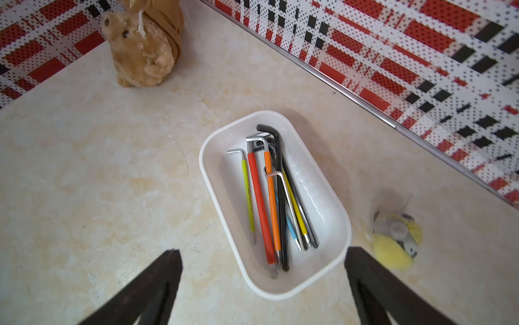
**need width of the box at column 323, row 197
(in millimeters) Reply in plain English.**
Edge to edge, the box at column 323, row 197 spans 175 millimeters.

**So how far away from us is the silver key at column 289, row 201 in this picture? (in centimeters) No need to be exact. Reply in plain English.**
From the viewpoint of this photo, the silver key at column 289, row 201 is 32 centimeters away.

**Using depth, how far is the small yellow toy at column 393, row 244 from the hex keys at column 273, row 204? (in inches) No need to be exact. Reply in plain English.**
The direct distance between the small yellow toy at column 393, row 244 and the hex keys at column 273, row 204 works out to 7 inches.

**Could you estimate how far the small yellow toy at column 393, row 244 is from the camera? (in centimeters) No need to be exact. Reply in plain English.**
Seen from the camera, the small yellow toy at column 393, row 244 lies at a depth of 27 centimeters.

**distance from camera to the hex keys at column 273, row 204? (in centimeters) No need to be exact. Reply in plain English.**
In this image, the depth of the hex keys at column 273, row 204 is roughly 32 centimeters.

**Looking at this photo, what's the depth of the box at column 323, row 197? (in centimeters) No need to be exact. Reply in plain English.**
The camera sees the box at column 323, row 197 at a depth of 31 centimeters.

